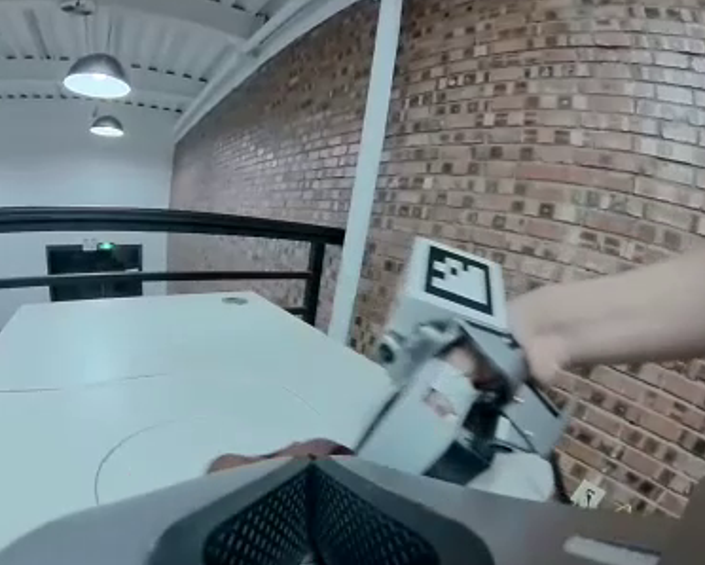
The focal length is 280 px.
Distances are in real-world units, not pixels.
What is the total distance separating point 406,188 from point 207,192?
2.90 m

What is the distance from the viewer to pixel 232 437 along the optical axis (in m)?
0.24

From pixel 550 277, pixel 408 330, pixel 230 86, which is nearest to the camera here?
pixel 408 330

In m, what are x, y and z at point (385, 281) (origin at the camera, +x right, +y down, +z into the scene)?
(0.150, -0.006, 1.301)

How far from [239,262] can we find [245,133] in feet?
3.95

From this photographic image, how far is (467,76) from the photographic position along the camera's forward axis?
1.00m

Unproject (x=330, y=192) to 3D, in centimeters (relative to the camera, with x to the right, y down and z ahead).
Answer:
(-11.5, -50.8, 159.0)

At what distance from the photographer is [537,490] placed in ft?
0.73

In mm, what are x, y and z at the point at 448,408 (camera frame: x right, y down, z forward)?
(53, 66, 143)

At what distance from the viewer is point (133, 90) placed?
298.8cm

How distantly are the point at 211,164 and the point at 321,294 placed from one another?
257.3cm

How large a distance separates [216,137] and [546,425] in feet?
12.38

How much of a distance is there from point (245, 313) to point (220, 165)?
2.89m

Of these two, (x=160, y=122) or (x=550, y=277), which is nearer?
(x=550, y=277)

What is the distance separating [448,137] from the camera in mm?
1077

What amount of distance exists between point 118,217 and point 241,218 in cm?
45.0

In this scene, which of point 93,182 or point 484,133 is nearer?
point 484,133

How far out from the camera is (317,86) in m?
1.65

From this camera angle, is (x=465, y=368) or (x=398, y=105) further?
(x=398, y=105)

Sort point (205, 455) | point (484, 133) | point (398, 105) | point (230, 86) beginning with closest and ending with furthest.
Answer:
point (205, 455) → point (484, 133) → point (398, 105) → point (230, 86)

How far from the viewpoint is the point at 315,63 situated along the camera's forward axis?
5.459ft

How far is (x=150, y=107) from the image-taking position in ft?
13.66

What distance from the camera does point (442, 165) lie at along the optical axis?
109.9 centimetres
